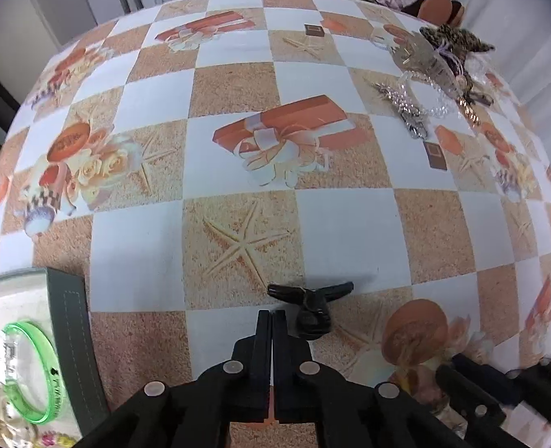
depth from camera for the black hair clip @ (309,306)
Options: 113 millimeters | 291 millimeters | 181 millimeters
113 millimeters
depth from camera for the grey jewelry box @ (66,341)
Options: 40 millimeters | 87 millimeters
87 millimeters
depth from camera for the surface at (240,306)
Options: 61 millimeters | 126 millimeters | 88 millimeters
126 millimeters
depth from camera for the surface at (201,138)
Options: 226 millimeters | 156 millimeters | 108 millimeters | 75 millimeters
156 millimeters
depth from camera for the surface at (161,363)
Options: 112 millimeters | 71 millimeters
112 millimeters
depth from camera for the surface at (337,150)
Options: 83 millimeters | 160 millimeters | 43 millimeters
160 millimeters
